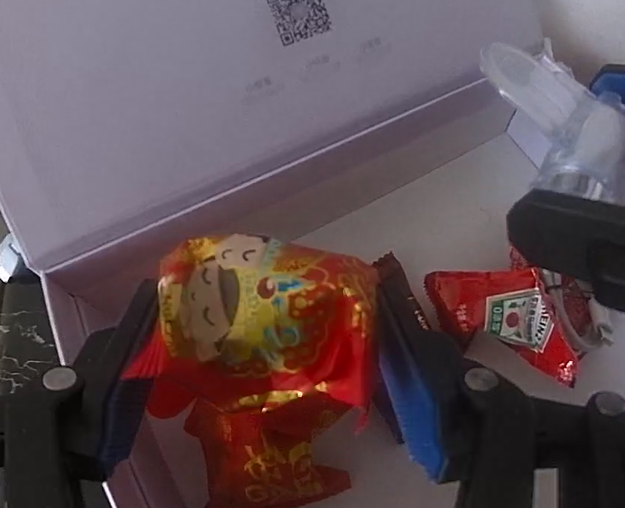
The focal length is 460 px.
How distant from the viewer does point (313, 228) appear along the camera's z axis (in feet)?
0.641

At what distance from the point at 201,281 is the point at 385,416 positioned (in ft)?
0.328

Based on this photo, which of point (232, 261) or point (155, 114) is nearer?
point (232, 261)

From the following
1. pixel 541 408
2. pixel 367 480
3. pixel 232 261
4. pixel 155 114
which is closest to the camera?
pixel 541 408

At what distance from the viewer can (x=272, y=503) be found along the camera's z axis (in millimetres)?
136

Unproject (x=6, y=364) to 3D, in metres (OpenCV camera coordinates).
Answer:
(-0.134, 0.057, 0.171)

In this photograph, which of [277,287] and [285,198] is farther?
[285,198]

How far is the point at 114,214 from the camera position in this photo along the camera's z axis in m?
0.131

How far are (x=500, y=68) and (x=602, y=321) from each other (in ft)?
0.403

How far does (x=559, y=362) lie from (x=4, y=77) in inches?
8.11

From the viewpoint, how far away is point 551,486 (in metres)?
0.155

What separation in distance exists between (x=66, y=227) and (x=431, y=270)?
5.57 inches

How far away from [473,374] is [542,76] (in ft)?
0.220

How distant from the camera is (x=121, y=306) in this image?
0.169 m

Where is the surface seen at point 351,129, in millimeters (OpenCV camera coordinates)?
(13, -41, 150)

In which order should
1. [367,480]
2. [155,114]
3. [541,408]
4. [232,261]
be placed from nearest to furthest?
[541,408], [232,261], [155,114], [367,480]

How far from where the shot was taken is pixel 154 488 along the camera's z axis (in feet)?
0.438

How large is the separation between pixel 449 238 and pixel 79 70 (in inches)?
6.29

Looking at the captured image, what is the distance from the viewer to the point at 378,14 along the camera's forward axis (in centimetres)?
14.0

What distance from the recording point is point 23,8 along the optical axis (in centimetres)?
10.2

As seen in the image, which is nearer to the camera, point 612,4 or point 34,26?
point 34,26

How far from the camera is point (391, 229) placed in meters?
0.199

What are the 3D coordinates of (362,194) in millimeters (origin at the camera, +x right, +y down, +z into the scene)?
(21, -25, 192)
